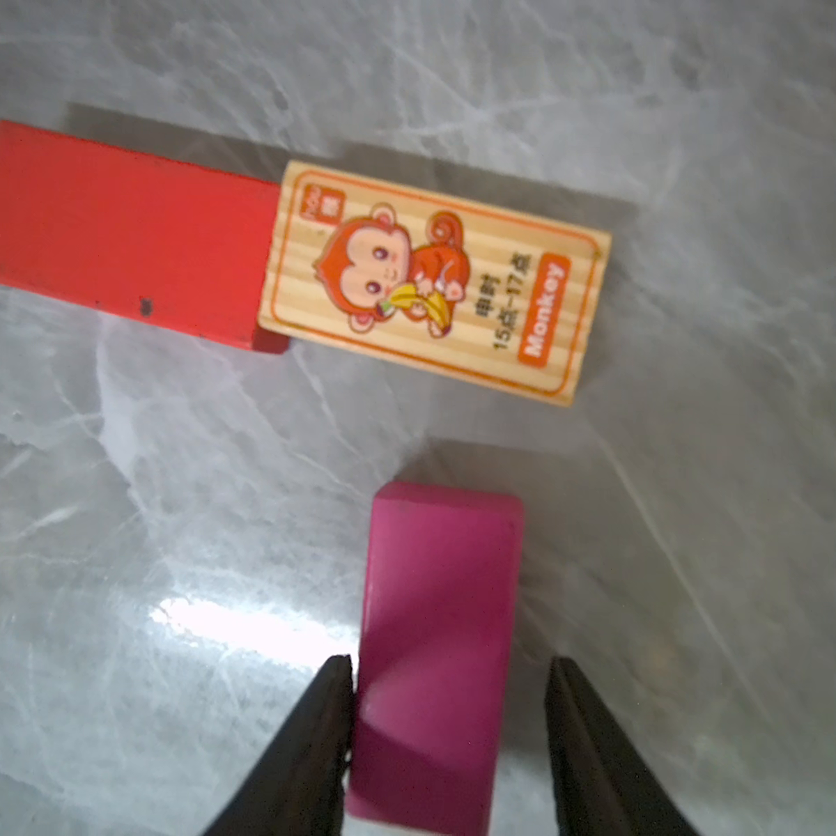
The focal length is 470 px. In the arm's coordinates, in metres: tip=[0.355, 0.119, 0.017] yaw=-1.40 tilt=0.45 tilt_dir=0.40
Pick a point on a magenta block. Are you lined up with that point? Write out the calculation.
Magenta block: pixel (438, 616)
Where the gripper would land: (453, 684)
Error right in the image: about -0.002 m
Error up in the image: about 0.019 m
Image right, in the arm's axes = (cos(yaw), sin(yaw)) = (cos(-1.40), sin(-1.40)) = (0.170, -0.985)
Image up, in the arm's axes = (-sin(yaw), cos(yaw)) = (0.985, 0.170)
Move = error right * image right + error up * image up = -0.002 * (0.170, -0.985) + 0.019 * (0.985, 0.170) = (0.018, 0.005) m
Goal = tip + move = (0.355, 0.119) + (0.018, 0.005) = (0.373, 0.124) m
Distance to move = sqrt(0.018^2 + 0.005^2) = 0.019 m
Lined up (within 0.02 m)? 0.019 < 0.02, so yes
